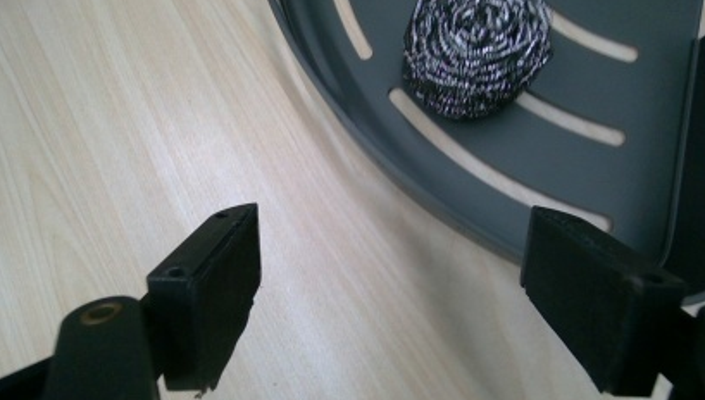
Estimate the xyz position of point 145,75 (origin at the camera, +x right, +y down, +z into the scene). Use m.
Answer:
(-0.116, -0.070, 0.210)

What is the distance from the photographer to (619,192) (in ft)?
0.541

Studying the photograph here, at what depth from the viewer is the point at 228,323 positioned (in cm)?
7.8

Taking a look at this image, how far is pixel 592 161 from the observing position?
0.551 feet

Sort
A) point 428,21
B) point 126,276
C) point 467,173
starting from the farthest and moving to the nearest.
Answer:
point 126,276
point 467,173
point 428,21

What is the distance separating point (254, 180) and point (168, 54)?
9.1 cm

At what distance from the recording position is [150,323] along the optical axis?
6.6 cm

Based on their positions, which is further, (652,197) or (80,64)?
(80,64)

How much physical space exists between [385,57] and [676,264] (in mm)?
156

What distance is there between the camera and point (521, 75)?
0.470ft

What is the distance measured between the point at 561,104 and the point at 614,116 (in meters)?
0.024

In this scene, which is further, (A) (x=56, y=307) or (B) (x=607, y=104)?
(A) (x=56, y=307)

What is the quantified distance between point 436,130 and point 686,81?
11.2 cm

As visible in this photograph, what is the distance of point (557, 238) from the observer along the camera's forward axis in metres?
0.084

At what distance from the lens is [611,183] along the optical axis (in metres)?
0.166

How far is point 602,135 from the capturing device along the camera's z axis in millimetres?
169

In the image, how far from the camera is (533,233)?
9.3 centimetres

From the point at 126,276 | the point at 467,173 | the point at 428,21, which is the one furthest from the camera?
the point at 126,276

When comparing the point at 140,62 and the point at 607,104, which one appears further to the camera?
the point at 140,62

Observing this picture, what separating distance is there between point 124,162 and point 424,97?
0.538 feet

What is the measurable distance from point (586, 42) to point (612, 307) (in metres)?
0.156

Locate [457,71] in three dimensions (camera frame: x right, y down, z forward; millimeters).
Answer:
(42, -51, 148)

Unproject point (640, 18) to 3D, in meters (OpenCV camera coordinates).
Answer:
(0.134, -0.085, 0.172)
